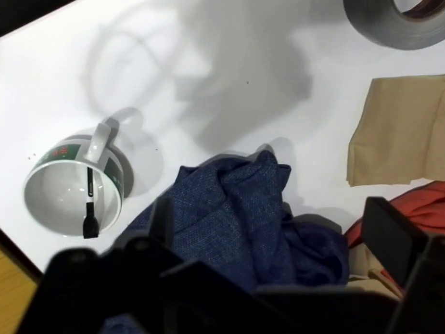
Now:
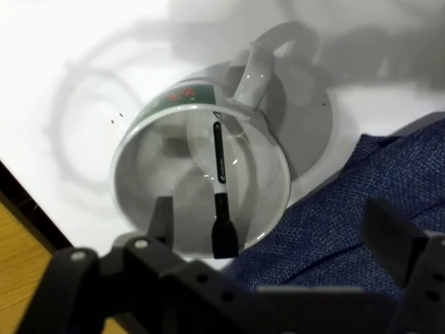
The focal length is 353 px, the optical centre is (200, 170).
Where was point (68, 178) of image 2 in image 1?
[1, 192]
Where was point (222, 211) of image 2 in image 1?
[90, 212]
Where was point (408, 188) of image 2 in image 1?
[201, 197]
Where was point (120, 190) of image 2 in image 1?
[30, 201]
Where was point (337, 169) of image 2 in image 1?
[170, 184]
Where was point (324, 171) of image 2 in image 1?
[163, 186]
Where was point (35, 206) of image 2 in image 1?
out of view
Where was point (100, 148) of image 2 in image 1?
[21, 173]
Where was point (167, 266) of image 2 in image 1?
on the gripper
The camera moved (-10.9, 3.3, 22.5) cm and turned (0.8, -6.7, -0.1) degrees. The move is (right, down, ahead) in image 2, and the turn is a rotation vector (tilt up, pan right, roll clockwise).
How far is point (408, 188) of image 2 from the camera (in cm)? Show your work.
Match in image 1: (201, 197)
Lens distortion: small
Without the rotation = (201, 197) rotated by (-0.8, 6.7, 0.1) degrees = (242, 202)
Disparity in x = 242 - 408 = -166 px
Pixels from centre = 242 - 200 = 42 px
Depth = (focal length · move right - pixels from centre · move ahead) / disparity = (353 · (-10.9) - 42 · 22.5) / (-166) = (-3847.7 - 945) / (-166) = -4792.7 / (-166) = 28.9 cm
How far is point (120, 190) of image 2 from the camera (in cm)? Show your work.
Match in image 1: (30, 201)
Lens distortion: small
Without the rotation = (30, 201) rotated by (-0.8, 6.7, 0.1) degrees = (78, 204)
Disparity in x = 78 - 120 = -42 px
Pixels from centre = 78 - 200 = -122 px
Depth = (focal length · move right - pixels from centre · move ahead) / disparity = (353 · (-10.9) - (-122) · 22.5) / (-42) = (-3847.7 - (-2745)) / (-42) = -1102.7 / (-42) = 26.3 cm
